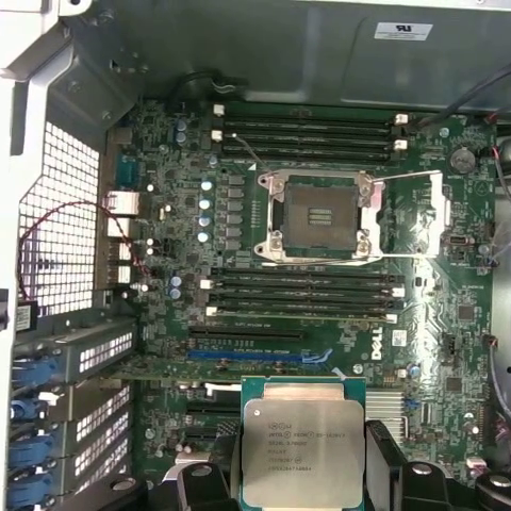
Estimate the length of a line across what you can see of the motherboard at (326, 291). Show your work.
Real span: about 29.3 cm
Edge pixels: (126, 290), (489, 293)
Span in the image = sqrt((489 - 126)^2 + (293 - 290)^2) = 363 px
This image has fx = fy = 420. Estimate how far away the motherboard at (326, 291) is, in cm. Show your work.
Depth = focal length * real span / span in the image = 420 * 29.3 / 363 = 33.9 cm
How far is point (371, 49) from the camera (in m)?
0.257
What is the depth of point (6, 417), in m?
0.187
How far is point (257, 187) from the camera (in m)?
0.339
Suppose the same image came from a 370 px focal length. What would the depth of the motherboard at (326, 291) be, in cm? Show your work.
Depth = focal length * real span / span in the image = 370 * 29.3 / 363 = 29.9 cm
